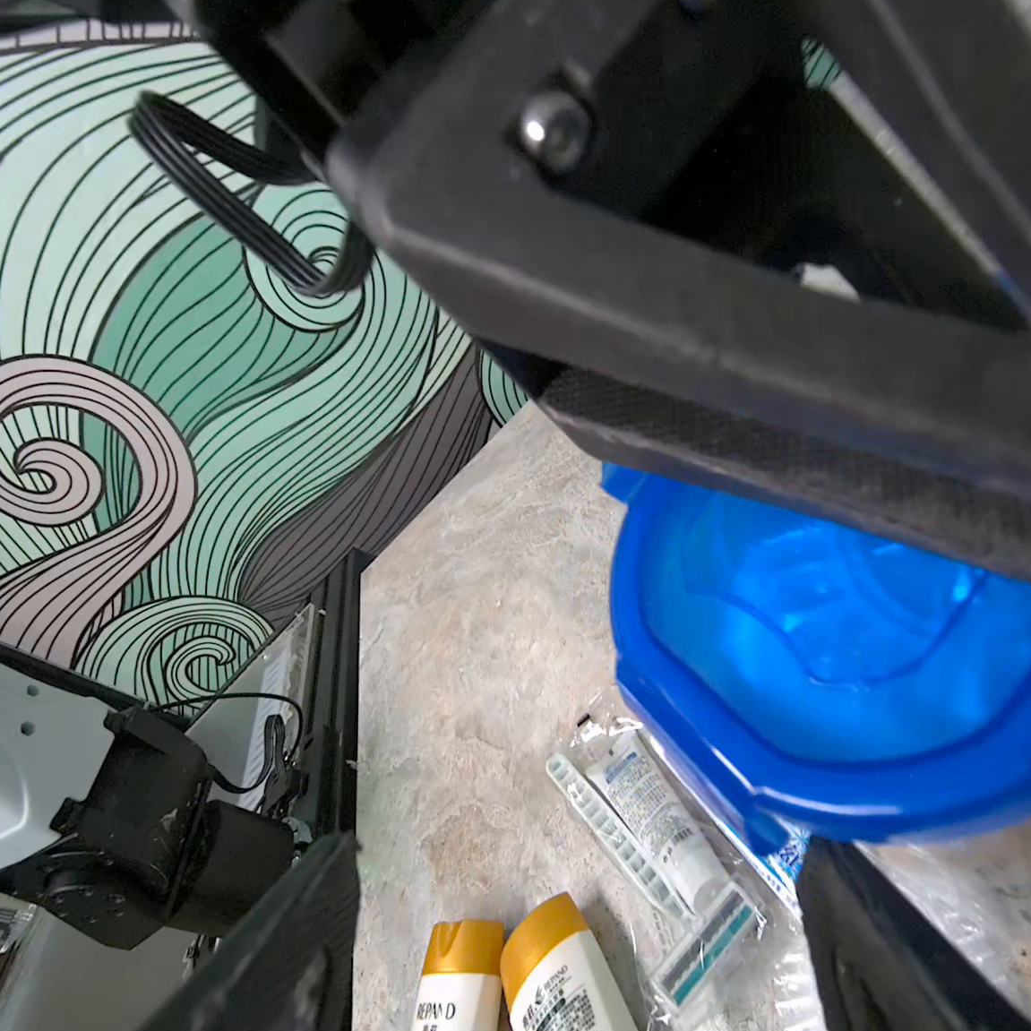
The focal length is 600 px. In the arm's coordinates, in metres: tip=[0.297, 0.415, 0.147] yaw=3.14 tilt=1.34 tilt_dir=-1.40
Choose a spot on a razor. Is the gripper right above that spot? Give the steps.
Razor: at (702, 950)
Where the gripper would land: (870, 1026)
Offset right in the image ≈ -0.049 m
Offset up in the image ≈ 0.023 m
Image right, in the arm's axes = (cos(yaw), sin(yaw)) = (cos(3.14), sin(3.14)) = (-1.000, 0.002)
Image up, in the arm's axes = (-sin(yaw), cos(yaw)) = (-0.002, -1.000)
Move = offset right · image right + offset up · image up = -0.049 · (-1.000, 0.002) + 0.023 · (-0.002, -1.000) = (0.049, -0.023) m
Goal = tip + move = (0.297, 0.415) + (0.049, -0.023) = (0.346, 0.392) m
Length of the move = √(0.049² + (-0.023)²) = 0.054 m
Lined up (within 0.02 m)? 0.054 ≥ 0.02, so no
